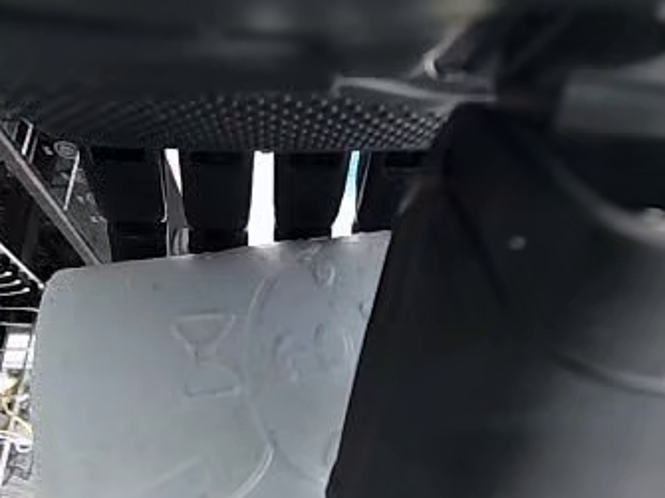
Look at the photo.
Input: camera to the cup located at column 195, row 409 distance pls
1. 61 millimeters
2. 95 millimeters
Output: 2. 95 millimeters
Input: Which object, the spot at pixel column 118, row 118 or the spot at pixel column 465, row 94, has more distance to the camera?
1. the spot at pixel column 118, row 118
2. the spot at pixel column 465, row 94
Output: 1. the spot at pixel column 118, row 118
Input: Is it the spot at pixel column 477, row 54 or the spot at pixel column 195, row 104 that's farther from the camera?
1. the spot at pixel column 477, row 54
2. the spot at pixel column 195, row 104
Output: 2. the spot at pixel column 195, row 104
Input: What depth would a depth sensor at the camera report for the spot at pixel column 163, row 483?
1. 91 millimeters
2. 62 millimeters
3. 42 millimeters
4. 29 millimeters
Output: 1. 91 millimeters
Input: What's the depth to the spot at pixel column 542, row 42?
1. 101 millimeters
2. 48 millimeters
Output: 2. 48 millimeters
Input: Tell me how far into the scene the spot at pixel column 622, row 304 sits, measured from the camera.
1. 64 millimeters
2. 42 millimeters
Output: 2. 42 millimeters
